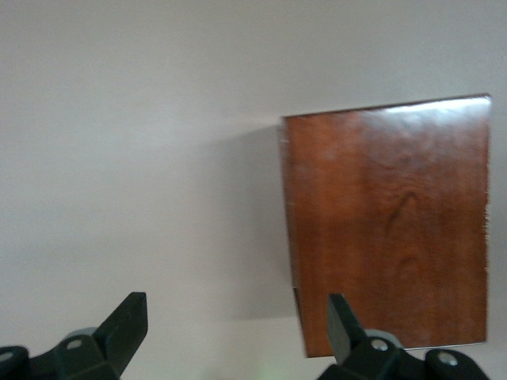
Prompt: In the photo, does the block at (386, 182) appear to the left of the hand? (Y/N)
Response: N

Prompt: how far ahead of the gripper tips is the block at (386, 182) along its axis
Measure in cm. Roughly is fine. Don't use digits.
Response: Twenty-four centimetres

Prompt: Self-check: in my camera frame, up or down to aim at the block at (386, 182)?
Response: Up

